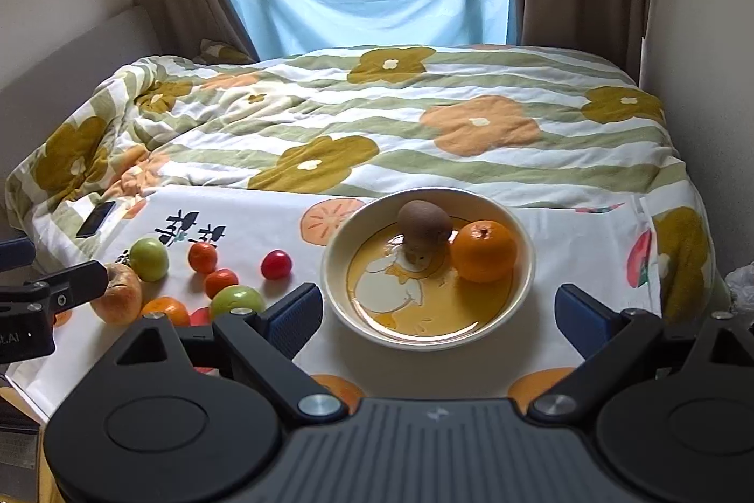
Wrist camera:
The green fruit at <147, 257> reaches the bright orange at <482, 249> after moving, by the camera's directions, 0.376 m to the right, 0.025 m up and 0.028 m back.
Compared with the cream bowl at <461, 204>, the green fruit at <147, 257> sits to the left in the photo.
